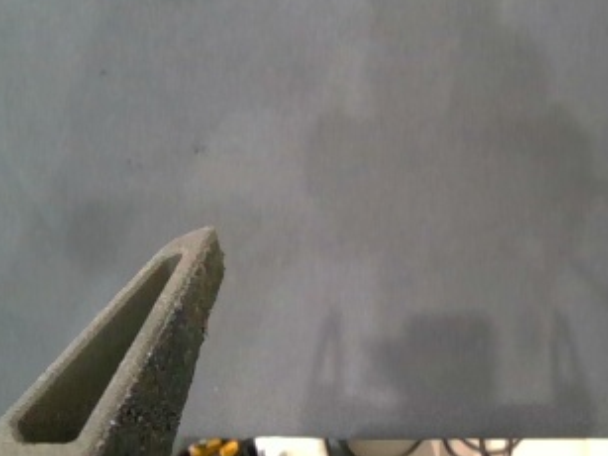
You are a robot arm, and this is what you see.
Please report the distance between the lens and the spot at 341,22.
Approximately 0.311 metres
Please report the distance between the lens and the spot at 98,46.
Approximately 0.329 metres
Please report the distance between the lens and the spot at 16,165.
Approximately 0.330 metres
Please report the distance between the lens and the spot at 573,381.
Approximately 0.278 metres
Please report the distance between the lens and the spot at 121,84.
Approximately 0.325 metres
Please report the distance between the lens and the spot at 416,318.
Approximately 0.292 metres
